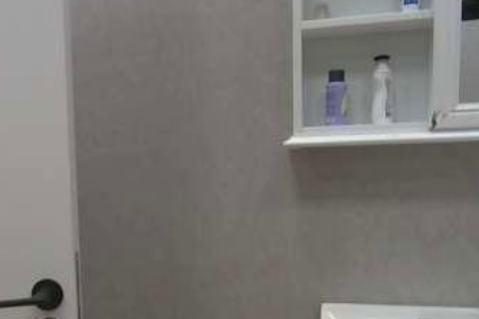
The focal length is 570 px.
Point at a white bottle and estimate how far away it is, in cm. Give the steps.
Pixel: (381, 101)
Edge pixels: (382, 55), (382, 124)
Size in the image = 124 - 55 = 69 px
Physical size: about 12.4 cm
Distance = focal length * physical size / size in the image = 570 * 12.4 / 69 = 102.4 cm
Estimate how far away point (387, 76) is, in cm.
100.5
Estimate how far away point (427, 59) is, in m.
1.04
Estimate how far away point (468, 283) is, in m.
1.14
